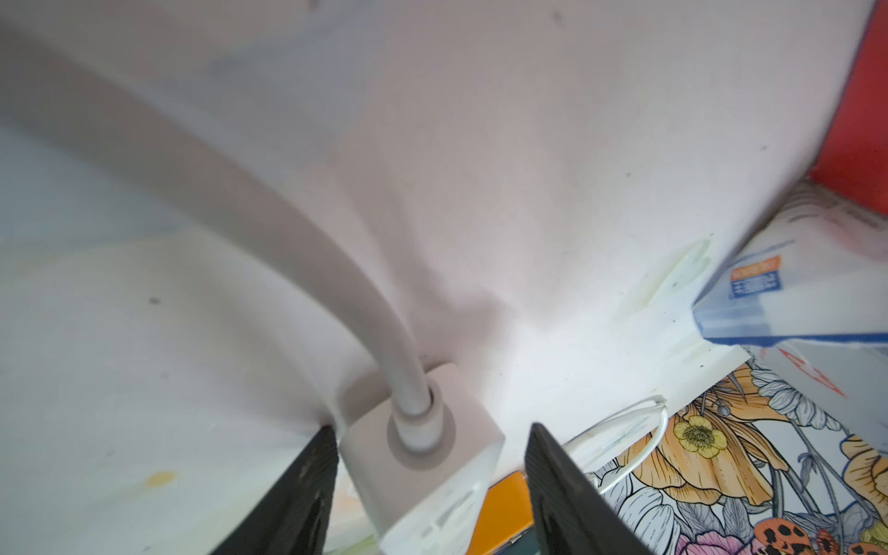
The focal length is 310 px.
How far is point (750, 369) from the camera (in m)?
0.51
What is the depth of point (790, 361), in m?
0.24
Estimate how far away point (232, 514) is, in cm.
10.5
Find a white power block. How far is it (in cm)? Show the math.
Pixel: (421, 494)
Endpoints: (368, 514), (499, 429)
Size in pixels = sqrt((499 - 368)**2 + (514 - 429)**2) = 156 px
Actual size ~ 3.7 cm
Depth = focal length * actual size / size in pixels = 310 * 3.7 / 156 = 7.4 cm
